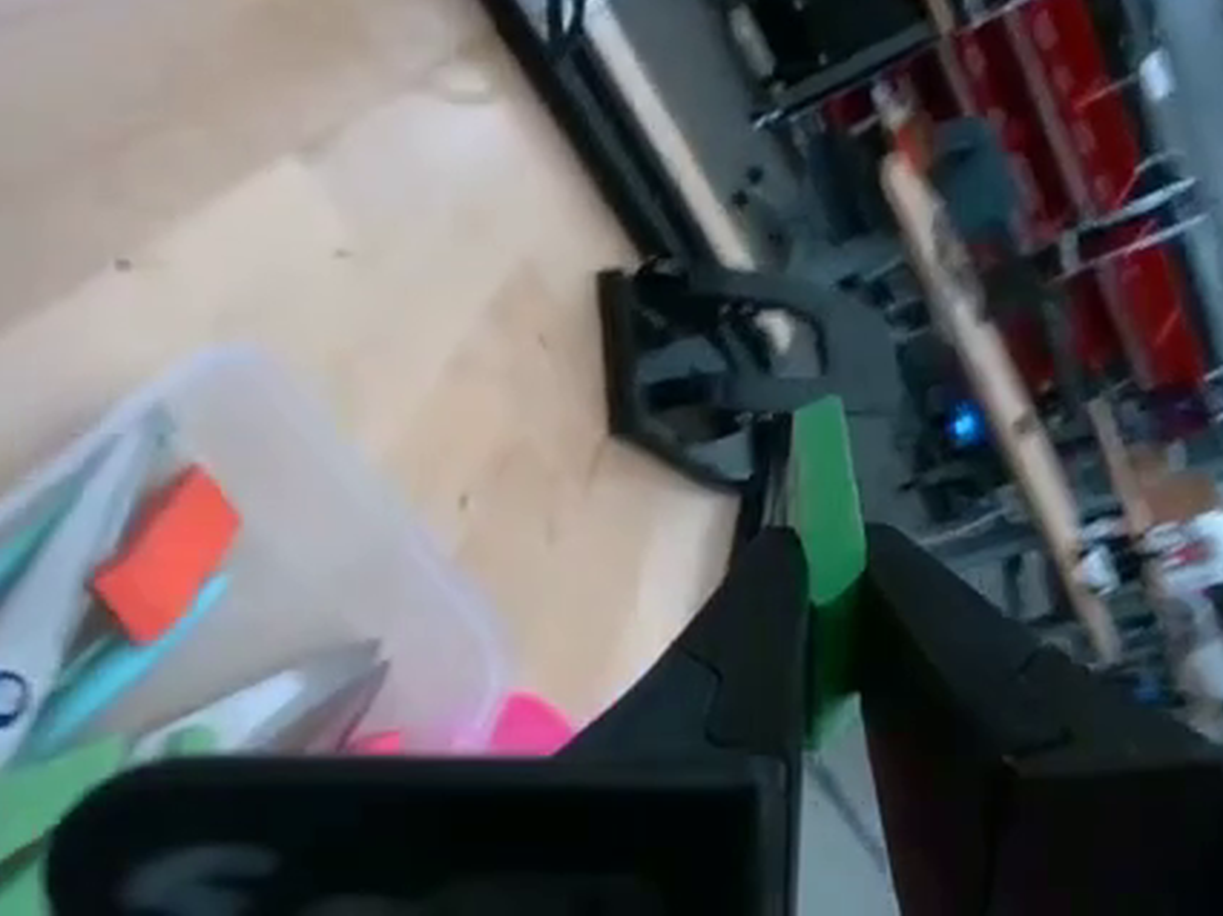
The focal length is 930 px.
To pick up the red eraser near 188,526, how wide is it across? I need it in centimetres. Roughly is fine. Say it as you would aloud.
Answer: two centimetres
